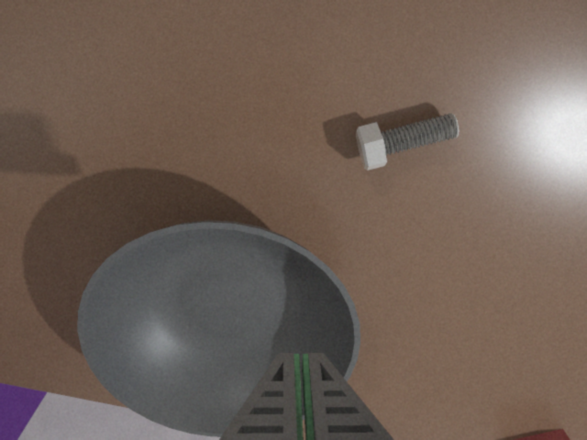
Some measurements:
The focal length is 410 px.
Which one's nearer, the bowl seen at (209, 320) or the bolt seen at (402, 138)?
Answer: bolt
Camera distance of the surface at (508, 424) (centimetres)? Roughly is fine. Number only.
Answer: 30
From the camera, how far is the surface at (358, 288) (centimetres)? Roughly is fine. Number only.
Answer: 24
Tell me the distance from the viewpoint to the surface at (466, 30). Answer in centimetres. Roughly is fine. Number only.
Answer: 18
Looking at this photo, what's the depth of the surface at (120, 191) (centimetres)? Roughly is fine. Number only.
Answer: 21
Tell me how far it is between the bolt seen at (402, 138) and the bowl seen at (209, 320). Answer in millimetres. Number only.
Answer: 149
